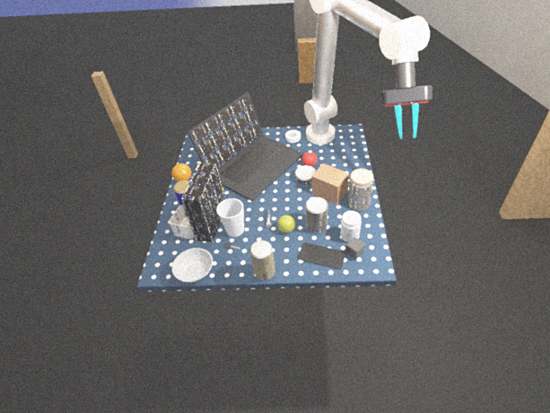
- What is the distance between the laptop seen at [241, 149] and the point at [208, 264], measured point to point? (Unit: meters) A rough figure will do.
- Close to 0.6 meters.
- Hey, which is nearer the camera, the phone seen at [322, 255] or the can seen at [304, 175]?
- The closer one is the phone.
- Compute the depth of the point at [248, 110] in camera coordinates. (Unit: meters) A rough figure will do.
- 1.6 meters from the camera.
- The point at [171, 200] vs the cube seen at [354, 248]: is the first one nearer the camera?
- no
